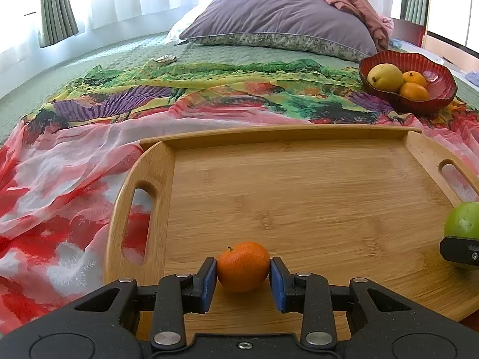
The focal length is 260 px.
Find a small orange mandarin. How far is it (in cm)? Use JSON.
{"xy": [243, 266], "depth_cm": 14.0}
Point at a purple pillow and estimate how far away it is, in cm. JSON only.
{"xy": [281, 17], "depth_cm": 66.6}
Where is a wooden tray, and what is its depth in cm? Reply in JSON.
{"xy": [298, 190], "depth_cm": 23.7}
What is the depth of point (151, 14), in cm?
113.1
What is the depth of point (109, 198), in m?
0.236
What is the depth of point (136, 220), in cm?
21.0
